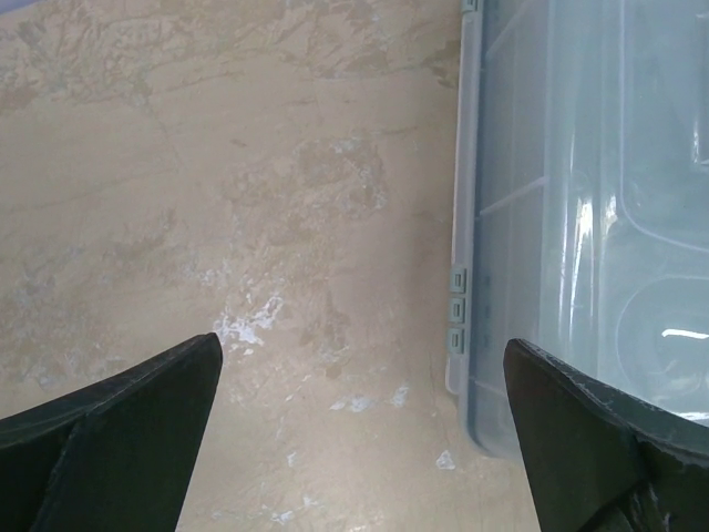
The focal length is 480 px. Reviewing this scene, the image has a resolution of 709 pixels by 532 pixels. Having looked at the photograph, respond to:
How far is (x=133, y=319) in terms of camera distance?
0.421 m

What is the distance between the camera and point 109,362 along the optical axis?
417 millimetres

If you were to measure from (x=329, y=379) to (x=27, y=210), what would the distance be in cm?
29.8

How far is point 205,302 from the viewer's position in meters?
0.423

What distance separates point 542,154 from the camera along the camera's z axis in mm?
251

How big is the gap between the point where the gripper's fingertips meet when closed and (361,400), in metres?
0.286

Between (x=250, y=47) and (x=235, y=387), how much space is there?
1.003 ft

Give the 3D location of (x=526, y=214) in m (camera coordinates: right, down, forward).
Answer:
(0.097, -0.029, 0.263)

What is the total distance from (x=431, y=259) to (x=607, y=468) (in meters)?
0.356

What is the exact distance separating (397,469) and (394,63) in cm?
36.9

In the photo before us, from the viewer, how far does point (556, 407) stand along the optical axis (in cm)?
10.2

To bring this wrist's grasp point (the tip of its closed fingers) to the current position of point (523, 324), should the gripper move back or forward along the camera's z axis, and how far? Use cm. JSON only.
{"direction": "forward", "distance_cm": 11.1}

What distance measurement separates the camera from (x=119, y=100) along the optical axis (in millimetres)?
435

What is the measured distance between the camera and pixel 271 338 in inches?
16.60

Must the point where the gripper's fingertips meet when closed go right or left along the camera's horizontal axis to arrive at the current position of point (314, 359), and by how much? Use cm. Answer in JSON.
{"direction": "left", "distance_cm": 3.7}

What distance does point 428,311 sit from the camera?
0.427 meters

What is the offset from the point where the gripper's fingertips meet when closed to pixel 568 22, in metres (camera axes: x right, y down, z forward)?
(0.116, -0.159, 0.107)

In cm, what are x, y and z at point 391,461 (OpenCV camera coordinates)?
(3.3, 17.1, 41.4)

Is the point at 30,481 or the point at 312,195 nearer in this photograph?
the point at 30,481

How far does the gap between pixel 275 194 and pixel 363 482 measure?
26.4 cm

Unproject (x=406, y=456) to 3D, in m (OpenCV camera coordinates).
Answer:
(0.045, 0.166, 0.415)

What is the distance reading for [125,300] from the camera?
42.2cm

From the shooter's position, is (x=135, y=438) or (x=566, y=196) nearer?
(x=135, y=438)

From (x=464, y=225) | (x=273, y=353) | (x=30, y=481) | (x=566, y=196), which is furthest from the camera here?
(x=273, y=353)

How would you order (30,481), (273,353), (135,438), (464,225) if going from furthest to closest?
(273,353) → (464,225) → (135,438) → (30,481)

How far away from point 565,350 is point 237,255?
286 millimetres

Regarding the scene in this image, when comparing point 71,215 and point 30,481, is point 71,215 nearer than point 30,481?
No
